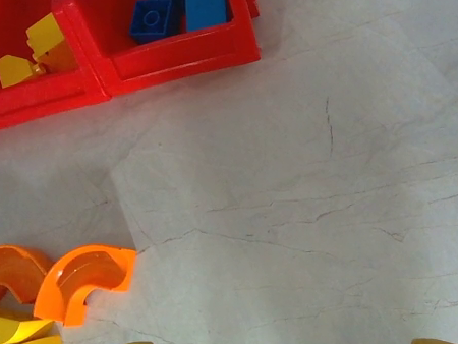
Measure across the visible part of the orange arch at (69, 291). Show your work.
Real size ≈ 8.4 cm
Edge pixels: (38, 316), (126, 248)
Size in the image = √((126 - 38)² + (316 - 248)²) = 111 px
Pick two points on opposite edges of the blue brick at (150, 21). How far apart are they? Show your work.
Real size ≈ 3.7 cm
Edge pixels: (132, 21), (179, 21)
Size in the image = 179 - 132 = 47 px
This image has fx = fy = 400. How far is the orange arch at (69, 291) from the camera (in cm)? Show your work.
Depth = focal length × real size / size in the image = 400 × 8.4 / 111 = 30.3 cm
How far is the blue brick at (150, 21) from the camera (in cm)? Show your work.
Depth = focal length × real size / size in the image = 400 × 3.7 / 47 = 31.5 cm
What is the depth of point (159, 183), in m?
0.313
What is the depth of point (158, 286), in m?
0.296
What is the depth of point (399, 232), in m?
0.262
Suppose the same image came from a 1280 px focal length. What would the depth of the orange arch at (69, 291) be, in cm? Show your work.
Depth = focal length × real size / size in the image = 1280 × 8.4 / 111 = 96.9 cm
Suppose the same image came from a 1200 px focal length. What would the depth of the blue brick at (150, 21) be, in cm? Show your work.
Depth = focal length × real size / size in the image = 1200 × 3.7 / 47 = 94.5 cm
